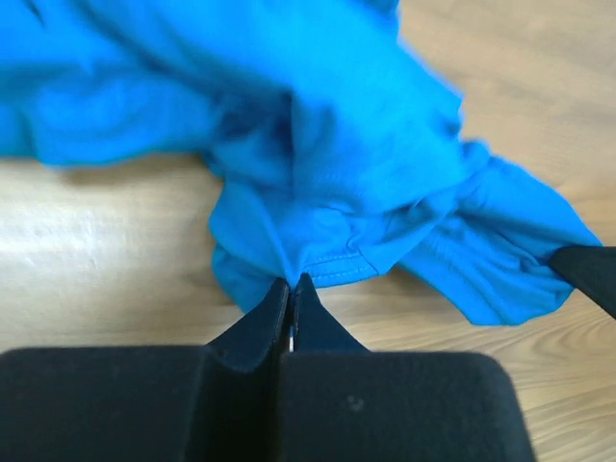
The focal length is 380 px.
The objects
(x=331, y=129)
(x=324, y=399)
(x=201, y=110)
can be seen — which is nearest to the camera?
(x=324, y=399)

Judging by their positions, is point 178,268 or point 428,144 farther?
point 178,268

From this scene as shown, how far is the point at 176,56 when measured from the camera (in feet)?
0.503

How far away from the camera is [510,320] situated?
204 mm

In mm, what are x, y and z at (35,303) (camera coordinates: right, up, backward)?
(-117, -29, -158)

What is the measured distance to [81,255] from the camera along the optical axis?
0.167 m

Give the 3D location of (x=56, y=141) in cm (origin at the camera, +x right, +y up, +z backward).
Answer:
(-10.3, 3.8, -15.1)

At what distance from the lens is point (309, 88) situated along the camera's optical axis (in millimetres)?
147

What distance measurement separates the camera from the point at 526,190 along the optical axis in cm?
19.6

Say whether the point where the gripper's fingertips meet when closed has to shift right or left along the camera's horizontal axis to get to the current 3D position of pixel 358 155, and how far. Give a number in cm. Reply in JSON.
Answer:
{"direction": "right", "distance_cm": 2.6}

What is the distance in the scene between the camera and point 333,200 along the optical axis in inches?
6.22

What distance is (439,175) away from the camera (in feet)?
0.555

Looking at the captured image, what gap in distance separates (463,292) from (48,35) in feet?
0.735

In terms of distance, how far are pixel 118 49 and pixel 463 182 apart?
16.9 cm

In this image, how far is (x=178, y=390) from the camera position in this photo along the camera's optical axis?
1.27 inches

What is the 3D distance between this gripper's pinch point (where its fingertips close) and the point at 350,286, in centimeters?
8.3

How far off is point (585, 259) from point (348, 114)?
0.143 meters

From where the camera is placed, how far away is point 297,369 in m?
0.032

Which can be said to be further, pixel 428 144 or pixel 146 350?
pixel 428 144

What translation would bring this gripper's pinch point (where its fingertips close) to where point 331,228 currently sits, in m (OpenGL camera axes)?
(0.015, 0.022, -0.009)

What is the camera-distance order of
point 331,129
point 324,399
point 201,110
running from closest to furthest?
point 324,399 < point 331,129 < point 201,110

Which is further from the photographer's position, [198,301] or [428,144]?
[198,301]

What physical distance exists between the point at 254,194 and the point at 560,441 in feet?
1.030

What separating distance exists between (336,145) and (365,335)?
0.125 meters

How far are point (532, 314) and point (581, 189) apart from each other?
209 mm

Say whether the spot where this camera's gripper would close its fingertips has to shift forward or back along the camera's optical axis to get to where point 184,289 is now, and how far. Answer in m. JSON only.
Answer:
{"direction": "forward", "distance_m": 0.036}

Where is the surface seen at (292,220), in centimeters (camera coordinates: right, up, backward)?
(-0.8, 0.6, -15.5)
